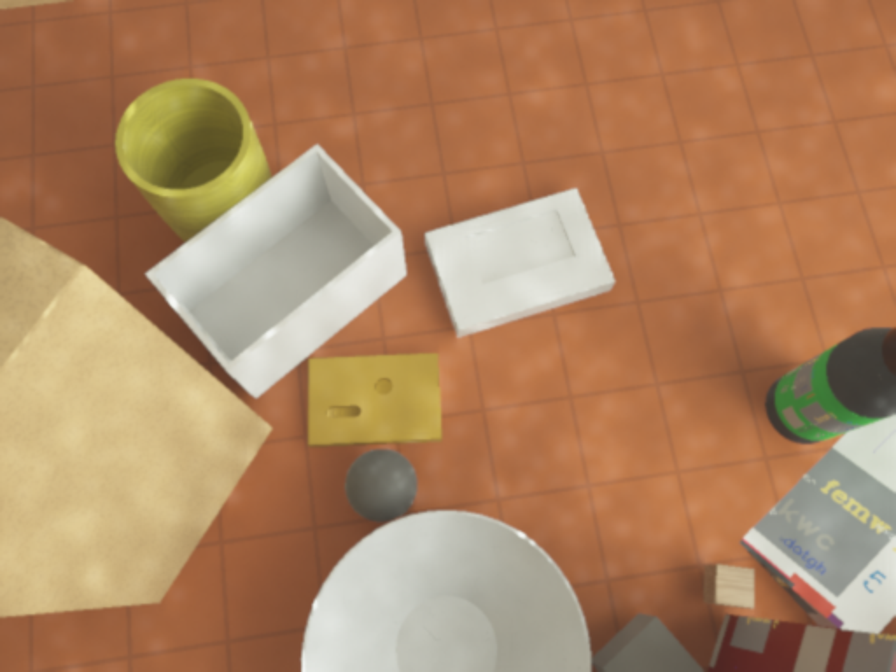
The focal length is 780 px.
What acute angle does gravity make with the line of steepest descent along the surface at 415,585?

45 deg

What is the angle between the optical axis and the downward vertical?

17 deg

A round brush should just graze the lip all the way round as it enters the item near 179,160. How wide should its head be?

0.065 metres

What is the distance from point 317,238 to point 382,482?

0.167 metres

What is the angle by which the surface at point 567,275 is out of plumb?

90 deg

